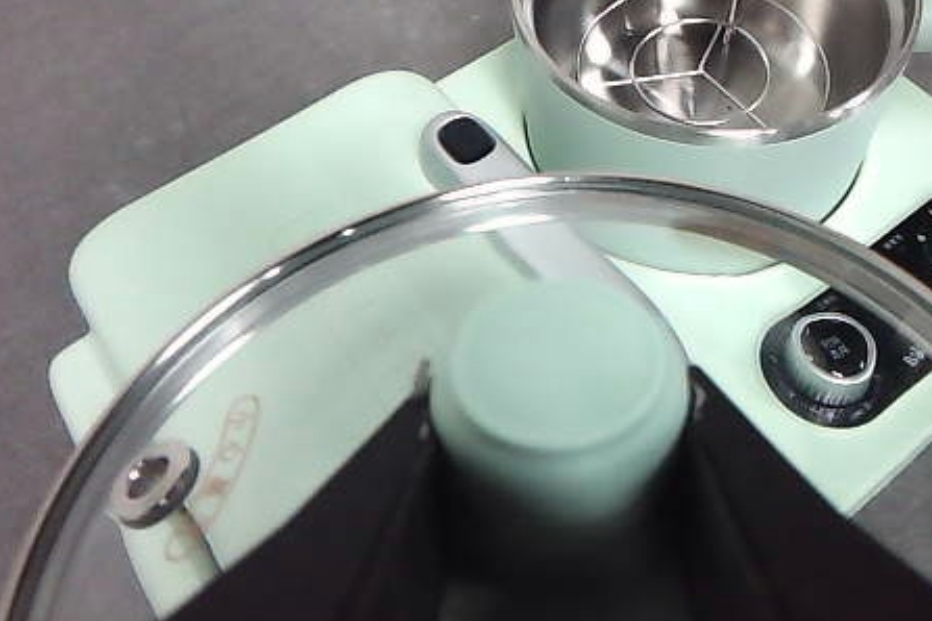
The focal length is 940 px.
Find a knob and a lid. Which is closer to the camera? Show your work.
Knob: at (830, 349), depth ≈ 35.0 cm
Lid: at (591, 386), depth ≈ 10.5 cm
Comparison: 10.5 < 35.0
Answer: lid
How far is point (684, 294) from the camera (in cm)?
37.7
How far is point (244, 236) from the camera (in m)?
0.369
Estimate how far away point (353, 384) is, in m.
0.191
